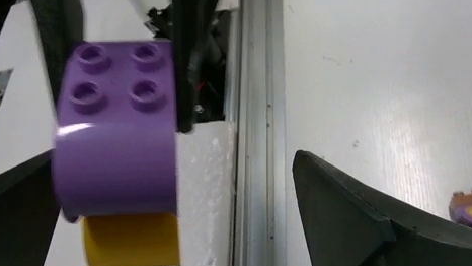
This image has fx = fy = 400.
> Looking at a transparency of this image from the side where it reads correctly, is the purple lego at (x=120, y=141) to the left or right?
Left
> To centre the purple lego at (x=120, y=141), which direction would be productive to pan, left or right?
Left
